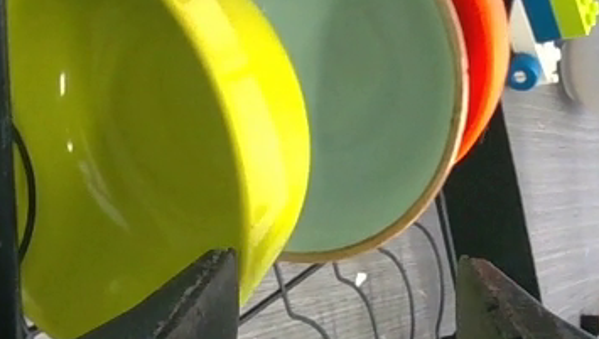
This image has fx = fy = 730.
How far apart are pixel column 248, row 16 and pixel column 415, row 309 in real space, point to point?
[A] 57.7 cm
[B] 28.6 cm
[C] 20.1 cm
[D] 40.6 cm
B
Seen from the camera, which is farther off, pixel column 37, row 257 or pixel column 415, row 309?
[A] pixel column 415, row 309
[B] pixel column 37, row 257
A
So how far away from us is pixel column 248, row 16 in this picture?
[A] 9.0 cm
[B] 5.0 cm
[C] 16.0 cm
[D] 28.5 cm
C
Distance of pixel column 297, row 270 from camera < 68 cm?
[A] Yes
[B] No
A
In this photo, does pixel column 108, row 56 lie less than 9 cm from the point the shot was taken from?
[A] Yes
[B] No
B
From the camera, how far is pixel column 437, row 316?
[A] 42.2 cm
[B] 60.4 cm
A
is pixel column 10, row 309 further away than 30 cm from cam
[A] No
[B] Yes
A
